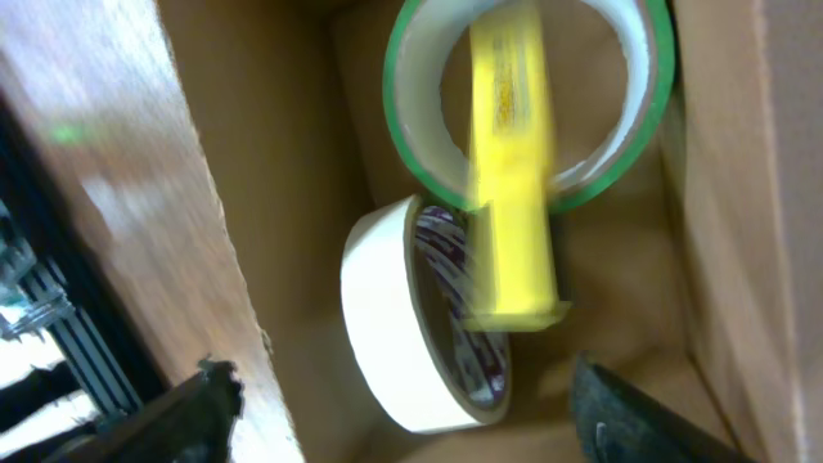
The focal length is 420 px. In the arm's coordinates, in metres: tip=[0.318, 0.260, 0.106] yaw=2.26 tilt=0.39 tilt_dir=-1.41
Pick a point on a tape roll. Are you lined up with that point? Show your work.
Tape roll: pixel (435, 368)
Where the gripper would land: (489, 250)
Error right in the picture ~ -0.001 m
Error up in the picture ~ -0.012 m
Picture right, in the arm's axes = (cos(yaw), sin(yaw)) = (cos(2.26), sin(2.26)) = (-0.636, 0.772)
Picture up, in the arm's axes = (-sin(yaw), cos(yaw)) = (-0.772, -0.636)
Move = error right * picture right + error up * picture up = -0.001 * (-0.636, 0.772) + (-0.012) * (-0.772, -0.636) = (0.010, 0.007) m
Target = tip + move = (0.318, 0.260) + (0.010, 0.007) = (0.328, 0.267) m
Length of the move = sqrt(0.010**2 + 0.007**2) = 0.012 m
Lined up (within 0.02 m)? 0.012 < 0.02, so yes
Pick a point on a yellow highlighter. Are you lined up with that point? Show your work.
Yellow highlighter: pixel (518, 306)
Where the gripper would land: (489, 250)
Error right in the picture ~ 0.021 m
Error up in the picture ~ 0.008 m, after correcting for the viewing angle (in raw pixels, the point is below the landing spot)
Picture right, in the arm's axes = (cos(yaw), sin(yaw)) = (cos(2.26), sin(2.26)) = (-0.636, 0.772)
Picture up, in the arm's axes = (-sin(yaw), cos(yaw)) = (-0.772, -0.636)
Move = error right * picture right + error up * picture up = 0.021 * (-0.636, 0.772) + 0.008 * (-0.772, -0.636) = (-0.020, 0.011) m
Target = tip + move = (0.318, 0.260) + (-0.020, 0.011) = (0.298, 0.271) m
Length of the move = sqrt((-0.020)**2 + 0.011**2) = 0.023 m
Lined up (within 0.02 m)? 0.023 >= 0.02, so no
